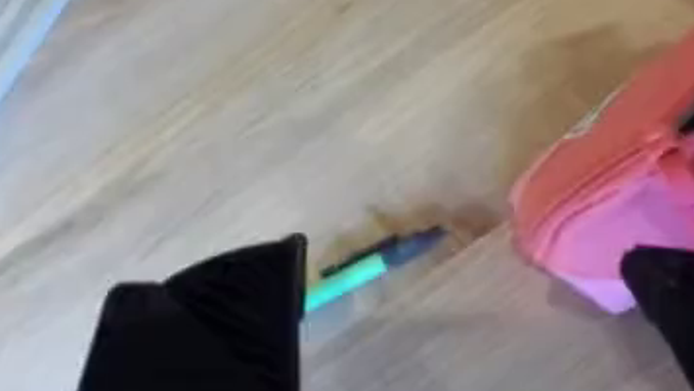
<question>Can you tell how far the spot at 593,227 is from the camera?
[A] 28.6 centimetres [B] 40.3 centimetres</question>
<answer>[A]</answer>
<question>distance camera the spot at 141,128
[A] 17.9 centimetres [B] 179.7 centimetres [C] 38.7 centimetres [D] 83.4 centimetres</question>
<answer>[C]</answer>
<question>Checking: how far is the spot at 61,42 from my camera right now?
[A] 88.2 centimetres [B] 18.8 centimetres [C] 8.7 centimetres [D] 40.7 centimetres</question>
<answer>[D]</answer>
